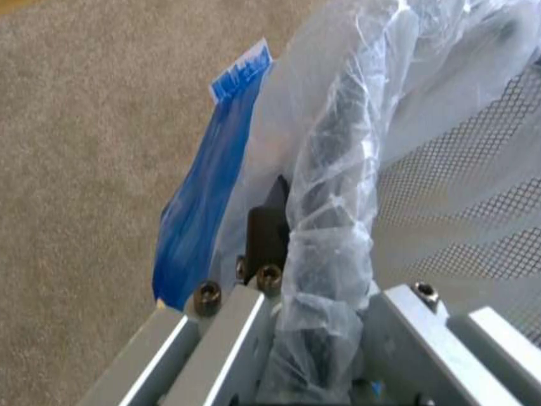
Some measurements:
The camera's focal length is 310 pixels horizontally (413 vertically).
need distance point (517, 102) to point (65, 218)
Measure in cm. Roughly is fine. Around 47 cm
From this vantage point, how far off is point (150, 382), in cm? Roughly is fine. Around 7 cm
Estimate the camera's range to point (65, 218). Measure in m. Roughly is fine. Around 0.40 m
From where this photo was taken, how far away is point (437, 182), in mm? Around 217 mm
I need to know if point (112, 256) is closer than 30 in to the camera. Yes
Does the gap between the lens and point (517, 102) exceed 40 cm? No
